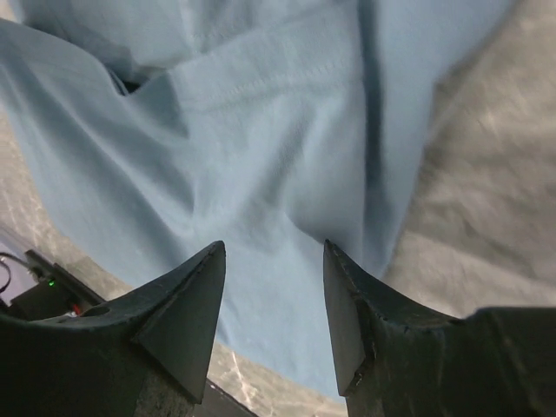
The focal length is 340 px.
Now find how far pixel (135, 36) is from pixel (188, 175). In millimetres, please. 80 mm
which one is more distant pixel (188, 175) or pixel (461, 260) pixel (188, 175)
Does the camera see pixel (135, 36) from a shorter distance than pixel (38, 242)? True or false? true
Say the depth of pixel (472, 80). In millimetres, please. 117 mm
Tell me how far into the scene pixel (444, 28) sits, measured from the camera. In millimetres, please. 104 mm
